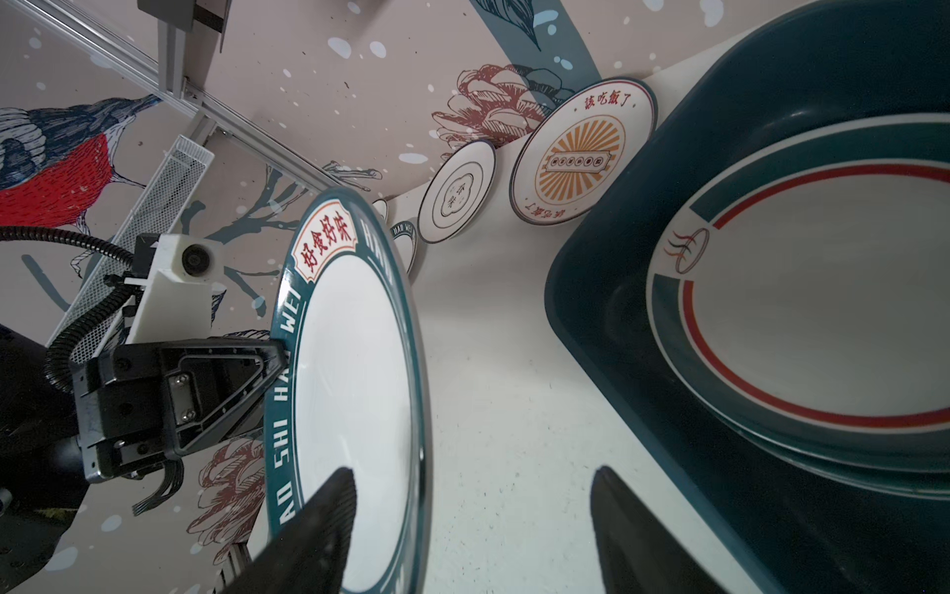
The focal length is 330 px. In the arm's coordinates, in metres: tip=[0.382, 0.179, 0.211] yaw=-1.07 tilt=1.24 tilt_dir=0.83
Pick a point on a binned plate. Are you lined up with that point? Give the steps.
Binned plate: at (589, 139)
Where the gripper would land if lowered straight down: (679, 520)
Error right in the image ≈ 0.029 m, after correcting for the viewing angle (in raw pixels, the point is left of the landing spot)
Error up in the image ≈ 0.346 m
Image right, in the arm's axes = (cos(yaw), sin(yaw)) = (cos(-1.07), sin(-1.07)) = (0.480, -0.877)
Image up, in the arm's axes = (-sin(yaw), cos(yaw)) = (0.877, 0.480)
Move = error right × image right + error up × image up = 0.029 × (0.480, -0.877) + 0.346 × (0.877, 0.480) = (0.317, 0.141) m
New position = tip + move = (0.382, 0.179) + (0.317, 0.141) = (0.699, 0.320) m
Length of the move = √(0.317² + 0.141²) = 0.347 m
Lined up (within 0.02 m)? 0.347 ≥ 0.02, so no
